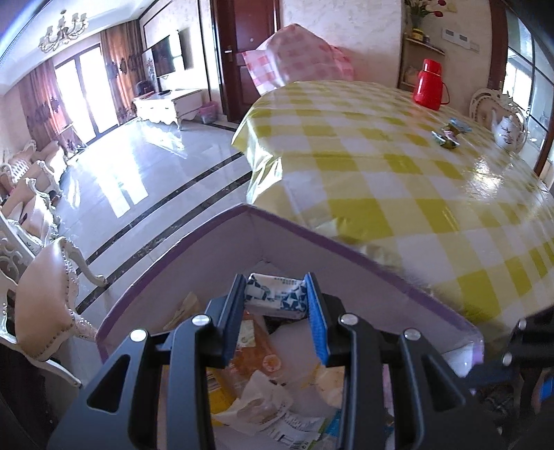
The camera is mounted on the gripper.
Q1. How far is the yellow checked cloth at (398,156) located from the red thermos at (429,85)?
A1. Approximately 710 mm.

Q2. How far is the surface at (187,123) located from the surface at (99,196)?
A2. Approximately 1711 mm.

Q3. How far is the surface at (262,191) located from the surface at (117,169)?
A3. Approximately 2609 mm.

